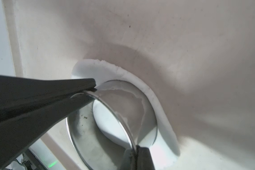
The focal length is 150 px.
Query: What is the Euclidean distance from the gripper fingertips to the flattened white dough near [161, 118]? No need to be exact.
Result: ~0.03 metres
